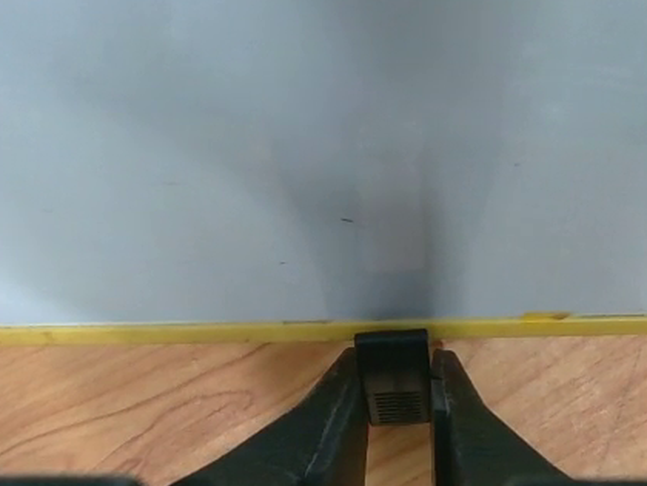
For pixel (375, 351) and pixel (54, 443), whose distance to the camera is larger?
pixel (54, 443)
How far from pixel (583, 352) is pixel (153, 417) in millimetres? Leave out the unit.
101
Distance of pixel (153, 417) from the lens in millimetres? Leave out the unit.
158
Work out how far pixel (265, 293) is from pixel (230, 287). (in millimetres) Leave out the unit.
8
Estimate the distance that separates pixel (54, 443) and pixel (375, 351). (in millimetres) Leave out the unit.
79
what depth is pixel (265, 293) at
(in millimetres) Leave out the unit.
151
